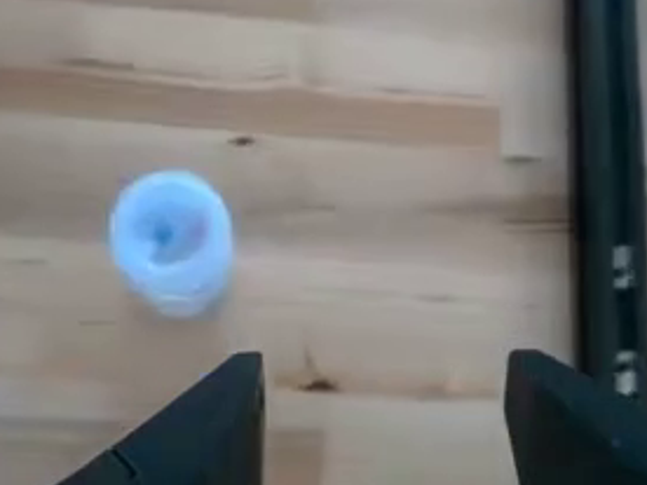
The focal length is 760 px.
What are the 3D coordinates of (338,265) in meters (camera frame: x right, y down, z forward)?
(0.006, 0.009, 0.273)

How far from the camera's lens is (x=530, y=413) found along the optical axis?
3.75 inches

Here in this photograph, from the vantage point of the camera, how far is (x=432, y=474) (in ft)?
0.859

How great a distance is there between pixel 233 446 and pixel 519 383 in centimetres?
4.0

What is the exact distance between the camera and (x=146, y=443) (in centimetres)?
7.5

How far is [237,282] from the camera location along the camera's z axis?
26.8 centimetres

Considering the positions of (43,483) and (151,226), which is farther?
(43,483)

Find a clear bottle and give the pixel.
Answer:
(172, 240)

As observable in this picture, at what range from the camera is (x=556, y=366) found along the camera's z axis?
0.321 feet

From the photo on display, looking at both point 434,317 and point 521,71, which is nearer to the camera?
point 434,317

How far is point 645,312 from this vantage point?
0.862 feet

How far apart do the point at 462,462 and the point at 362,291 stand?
69mm

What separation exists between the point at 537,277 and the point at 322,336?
0.084m

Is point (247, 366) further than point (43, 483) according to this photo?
No

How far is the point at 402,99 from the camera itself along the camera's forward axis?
29.0 cm

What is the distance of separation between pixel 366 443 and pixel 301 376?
0.033 metres

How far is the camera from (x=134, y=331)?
260 millimetres

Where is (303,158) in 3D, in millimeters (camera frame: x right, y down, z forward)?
(-7, -31, 280)
